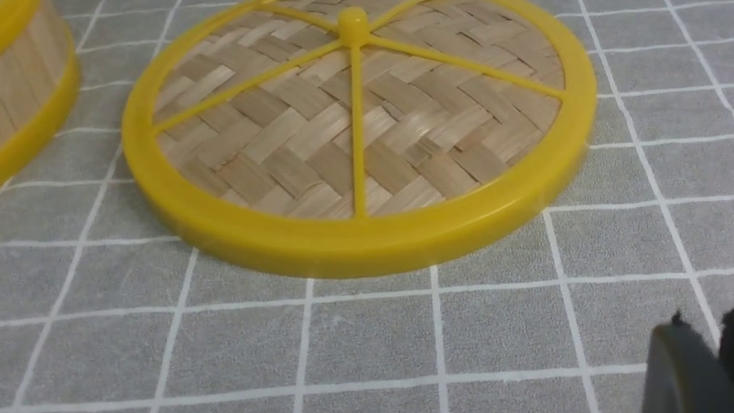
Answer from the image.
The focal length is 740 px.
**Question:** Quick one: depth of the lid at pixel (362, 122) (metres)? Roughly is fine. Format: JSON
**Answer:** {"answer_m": 0.32}

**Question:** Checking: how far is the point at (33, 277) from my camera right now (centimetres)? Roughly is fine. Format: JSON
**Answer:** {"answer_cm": 31}

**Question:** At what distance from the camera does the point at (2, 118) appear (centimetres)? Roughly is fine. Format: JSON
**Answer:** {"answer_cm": 35}

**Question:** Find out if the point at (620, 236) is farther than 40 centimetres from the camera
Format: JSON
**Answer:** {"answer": false}

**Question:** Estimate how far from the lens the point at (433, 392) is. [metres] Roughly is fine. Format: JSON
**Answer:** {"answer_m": 0.25}

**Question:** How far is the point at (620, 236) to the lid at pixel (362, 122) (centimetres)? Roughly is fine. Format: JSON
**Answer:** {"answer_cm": 12}

